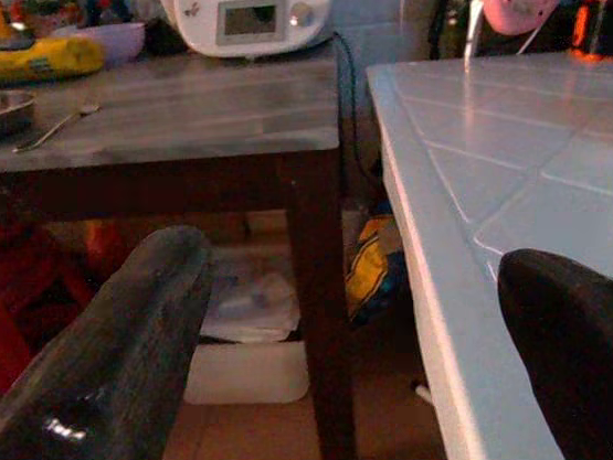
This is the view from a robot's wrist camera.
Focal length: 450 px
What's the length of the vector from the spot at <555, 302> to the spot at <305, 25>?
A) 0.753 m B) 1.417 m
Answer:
A
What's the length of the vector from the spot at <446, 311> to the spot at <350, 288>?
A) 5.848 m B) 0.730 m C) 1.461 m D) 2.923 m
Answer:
B
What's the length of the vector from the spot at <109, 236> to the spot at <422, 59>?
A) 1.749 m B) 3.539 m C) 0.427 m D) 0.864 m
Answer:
D
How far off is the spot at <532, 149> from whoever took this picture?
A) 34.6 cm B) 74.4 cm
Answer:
A
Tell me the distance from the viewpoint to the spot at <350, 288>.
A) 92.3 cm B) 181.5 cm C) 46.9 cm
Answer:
A
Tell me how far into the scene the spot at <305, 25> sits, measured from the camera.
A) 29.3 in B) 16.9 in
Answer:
A
